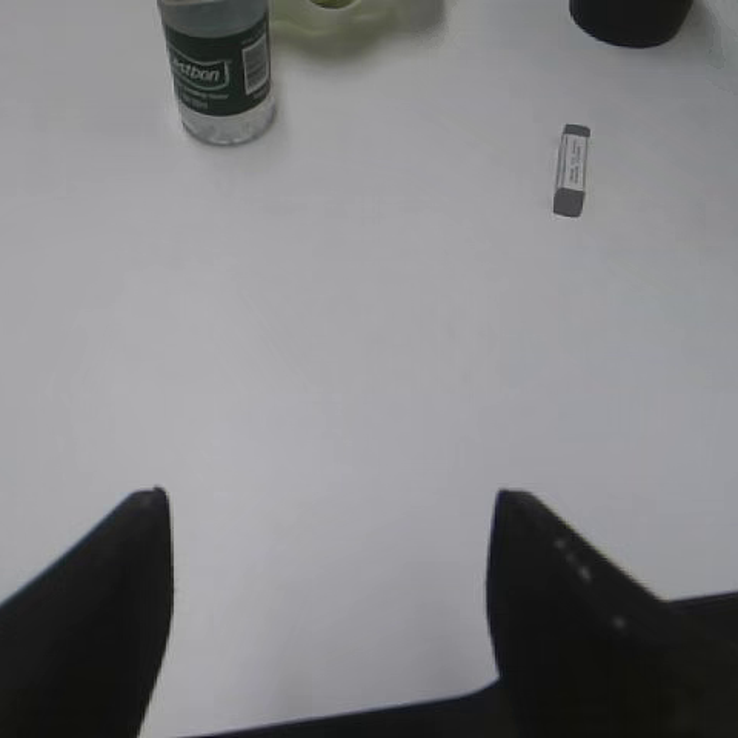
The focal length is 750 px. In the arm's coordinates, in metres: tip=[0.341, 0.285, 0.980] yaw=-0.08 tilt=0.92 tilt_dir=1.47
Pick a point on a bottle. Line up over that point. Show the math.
Bottle: at (214, 37)
Going straight down, the gripper lands at: (305, 711)
Offset right in the picture ≈ -0.052 m
Offset up in the picture ≈ 0.311 m
Picture right, in the arm's axes = (cos(yaw), sin(yaw)) = (cos(-0.08), sin(-0.08)) = (0.997, -0.080)
Picture up, in the arm's axes = (-sin(yaw), cos(yaw)) = (0.080, 0.997)
Move = offset right × picture right + offset up × picture up = -0.052 × (0.997, -0.080) + 0.311 × (0.080, 0.997) = (-0.027, 0.314) m
Target = tip + move = (0.341, 0.285) + (-0.027, 0.314) = (0.314, 0.599) m
Distance to move = √((-0.027)² + 0.314²) = 0.315 m
Lined up before the move (within 0.02 m)? 0.315 ≥ 0.02, so no
